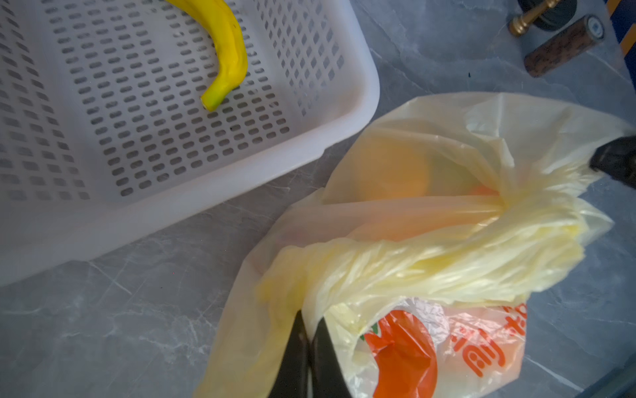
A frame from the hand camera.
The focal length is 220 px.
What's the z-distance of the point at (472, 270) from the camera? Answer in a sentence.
From the lens, the point at (472, 270) is about 88 mm away.
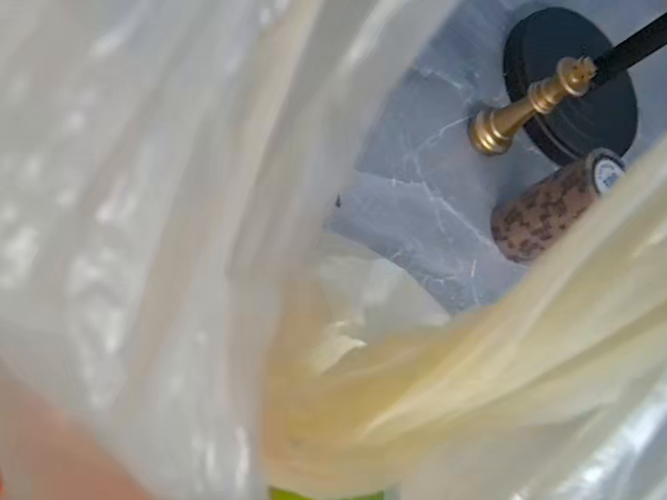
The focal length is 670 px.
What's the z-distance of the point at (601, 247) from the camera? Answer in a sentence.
From the lens, the point at (601, 247) is about 109 mm away.
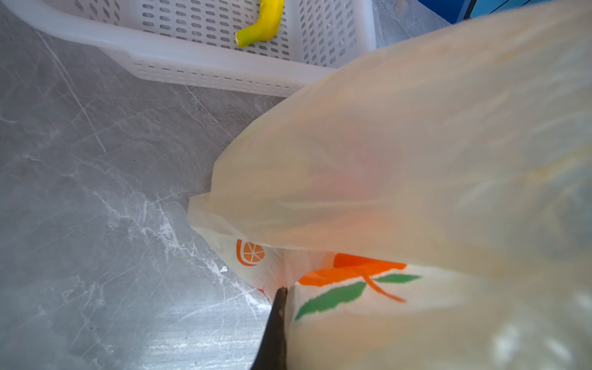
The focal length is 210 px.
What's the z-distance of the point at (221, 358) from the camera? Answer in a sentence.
From the lens, the point at (221, 358) is about 213 mm away.
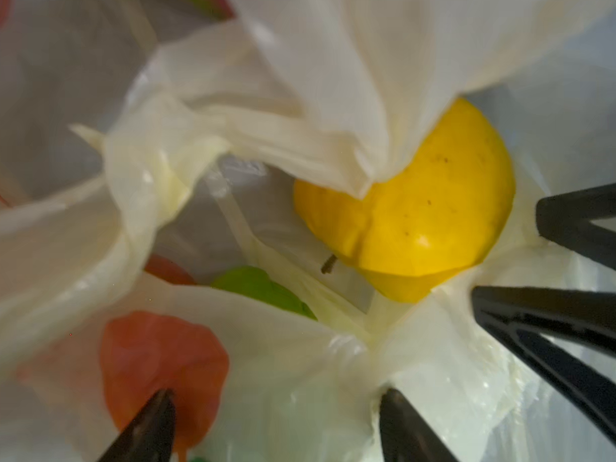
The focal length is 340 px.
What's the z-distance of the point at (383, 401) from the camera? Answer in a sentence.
From the lens, the point at (383, 401) is about 87 mm away.
